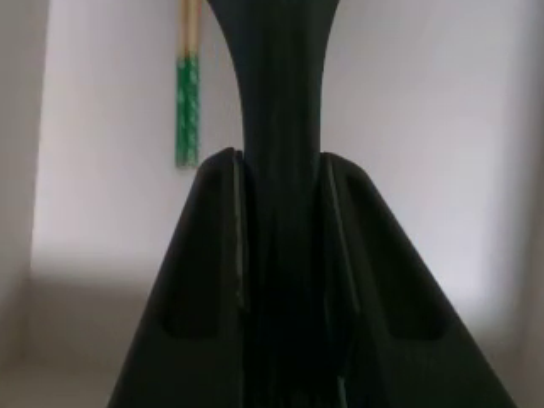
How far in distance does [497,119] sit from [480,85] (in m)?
0.024

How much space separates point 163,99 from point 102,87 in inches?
1.62

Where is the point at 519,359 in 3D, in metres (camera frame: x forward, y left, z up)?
(0.359, -0.155, -0.098)

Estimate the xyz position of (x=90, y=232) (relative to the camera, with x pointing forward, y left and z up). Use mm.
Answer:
(363, 122, -19)

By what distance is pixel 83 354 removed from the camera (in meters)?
0.369

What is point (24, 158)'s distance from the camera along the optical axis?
0.341 meters

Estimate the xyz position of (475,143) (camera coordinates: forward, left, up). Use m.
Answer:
(0.351, -0.126, 0.039)

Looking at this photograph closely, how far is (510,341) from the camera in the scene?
0.368m

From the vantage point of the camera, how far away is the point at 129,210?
0.362 meters

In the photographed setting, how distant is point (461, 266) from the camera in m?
0.364

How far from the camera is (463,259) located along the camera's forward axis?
0.363 metres

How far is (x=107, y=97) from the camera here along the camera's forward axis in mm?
356

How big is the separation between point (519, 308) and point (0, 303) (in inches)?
12.89

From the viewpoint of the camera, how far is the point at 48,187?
36.0 centimetres

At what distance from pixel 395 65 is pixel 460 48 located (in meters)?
0.040

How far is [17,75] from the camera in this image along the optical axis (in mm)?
324

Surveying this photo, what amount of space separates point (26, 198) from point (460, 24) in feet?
0.968

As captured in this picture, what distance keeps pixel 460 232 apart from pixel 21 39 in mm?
299
